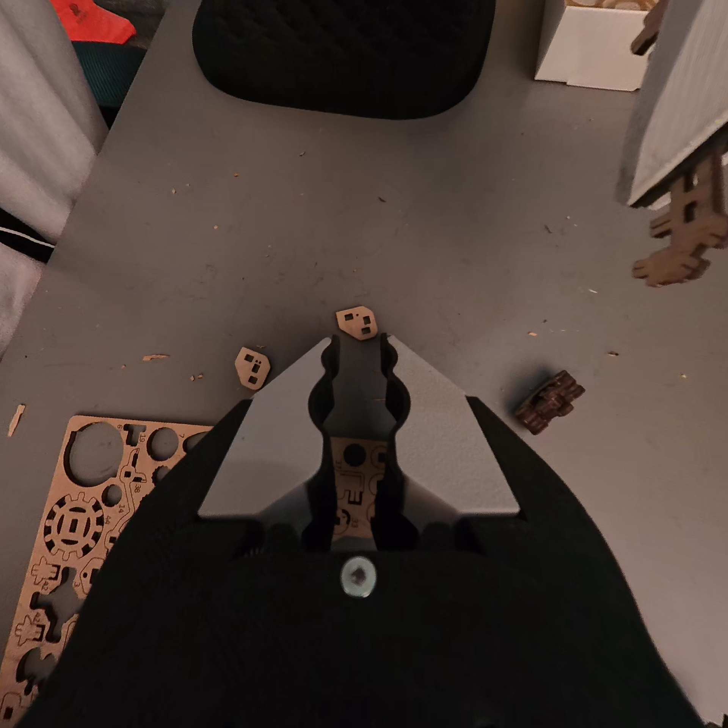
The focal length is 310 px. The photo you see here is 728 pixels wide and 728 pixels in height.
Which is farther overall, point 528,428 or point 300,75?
point 300,75

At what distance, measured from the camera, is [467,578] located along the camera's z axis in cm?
5.0

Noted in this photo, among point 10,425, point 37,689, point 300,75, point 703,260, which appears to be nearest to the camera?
point 703,260

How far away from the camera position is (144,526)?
0.062 metres

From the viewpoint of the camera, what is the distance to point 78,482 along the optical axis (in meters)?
0.152

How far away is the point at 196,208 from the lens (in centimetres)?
18.1

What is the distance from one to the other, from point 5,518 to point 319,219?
0.219 m

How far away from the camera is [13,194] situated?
6.38 inches

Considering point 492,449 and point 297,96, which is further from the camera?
point 297,96

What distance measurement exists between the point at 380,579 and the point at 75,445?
18.3cm

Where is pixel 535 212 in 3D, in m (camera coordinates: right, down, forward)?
(0.094, -0.083, 0.168)

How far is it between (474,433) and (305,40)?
0.786 feet

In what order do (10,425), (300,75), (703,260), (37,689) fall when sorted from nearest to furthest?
(703,260) → (37,689) → (10,425) → (300,75)

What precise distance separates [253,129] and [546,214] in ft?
0.599

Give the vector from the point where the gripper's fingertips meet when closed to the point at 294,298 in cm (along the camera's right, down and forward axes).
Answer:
(-3.6, -2.2, 1.3)

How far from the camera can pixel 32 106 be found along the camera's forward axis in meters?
0.160

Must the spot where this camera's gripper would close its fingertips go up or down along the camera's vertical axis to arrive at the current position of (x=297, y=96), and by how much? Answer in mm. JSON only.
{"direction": "up", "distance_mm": 150}

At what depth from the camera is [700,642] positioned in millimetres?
123

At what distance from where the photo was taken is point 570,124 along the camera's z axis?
0.177 m

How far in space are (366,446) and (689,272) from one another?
12.0 centimetres

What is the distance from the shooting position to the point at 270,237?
174mm

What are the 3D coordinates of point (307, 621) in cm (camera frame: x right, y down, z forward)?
(-0.8, 3.8, 4.5)

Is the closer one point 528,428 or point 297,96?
point 528,428

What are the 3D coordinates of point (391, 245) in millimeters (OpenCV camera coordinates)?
(15, -65, 169)

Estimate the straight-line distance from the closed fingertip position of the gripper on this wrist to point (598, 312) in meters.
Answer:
0.121

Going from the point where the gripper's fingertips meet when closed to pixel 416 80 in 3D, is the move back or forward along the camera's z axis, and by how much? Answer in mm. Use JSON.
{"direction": "forward", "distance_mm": 21}

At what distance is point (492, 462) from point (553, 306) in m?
0.118
